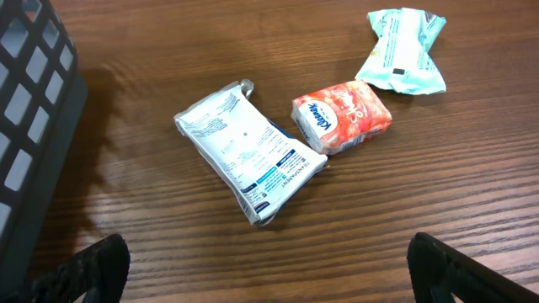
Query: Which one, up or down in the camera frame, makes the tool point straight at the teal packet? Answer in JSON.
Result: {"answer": "up"}
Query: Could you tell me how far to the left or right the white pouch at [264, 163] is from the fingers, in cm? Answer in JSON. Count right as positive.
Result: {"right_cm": -0.4}
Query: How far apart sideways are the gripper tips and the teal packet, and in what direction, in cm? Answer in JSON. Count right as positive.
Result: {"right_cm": 12.8}
